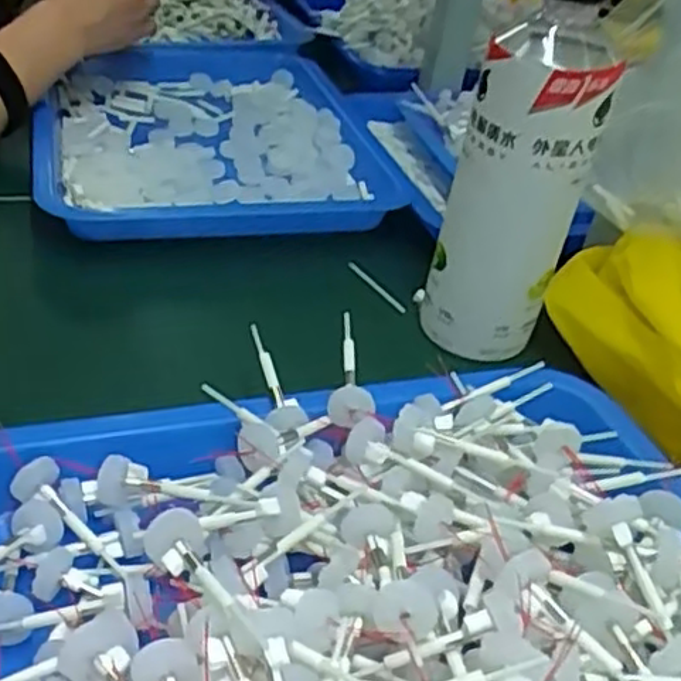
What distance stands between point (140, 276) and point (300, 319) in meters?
0.107

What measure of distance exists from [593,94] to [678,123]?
0.078 metres

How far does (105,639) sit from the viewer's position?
0.916ft

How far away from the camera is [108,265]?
1.781ft

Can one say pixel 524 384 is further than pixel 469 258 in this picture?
No

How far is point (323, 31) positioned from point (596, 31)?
0.493 m

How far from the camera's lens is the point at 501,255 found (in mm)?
470

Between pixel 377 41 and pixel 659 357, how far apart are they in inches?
22.38

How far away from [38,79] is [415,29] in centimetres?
43.2

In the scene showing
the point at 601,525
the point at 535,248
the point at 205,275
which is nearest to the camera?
the point at 601,525

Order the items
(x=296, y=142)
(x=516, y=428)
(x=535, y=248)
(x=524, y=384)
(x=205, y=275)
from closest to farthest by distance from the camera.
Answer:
(x=516, y=428) → (x=524, y=384) → (x=535, y=248) → (x=205, y=275) → (x=296, y=142)

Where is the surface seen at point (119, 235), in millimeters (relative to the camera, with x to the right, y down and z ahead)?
(-148, -70, 548)

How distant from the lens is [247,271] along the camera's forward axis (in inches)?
22.19

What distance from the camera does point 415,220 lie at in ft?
1.961

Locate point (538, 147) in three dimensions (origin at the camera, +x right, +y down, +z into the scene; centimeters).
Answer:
(9.8, -9.6, 43.0)

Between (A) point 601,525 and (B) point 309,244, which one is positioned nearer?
(A) point 601,525

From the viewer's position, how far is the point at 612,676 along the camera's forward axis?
0.907 ft

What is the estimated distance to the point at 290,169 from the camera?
0.667 meters

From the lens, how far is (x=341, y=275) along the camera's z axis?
0.562 m

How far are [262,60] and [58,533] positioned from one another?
606mm

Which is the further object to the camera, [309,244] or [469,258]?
[309,244]

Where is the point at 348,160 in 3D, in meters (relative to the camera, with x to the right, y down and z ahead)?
(0.006, -0.143, 0.671)

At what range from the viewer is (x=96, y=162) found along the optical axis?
615mm
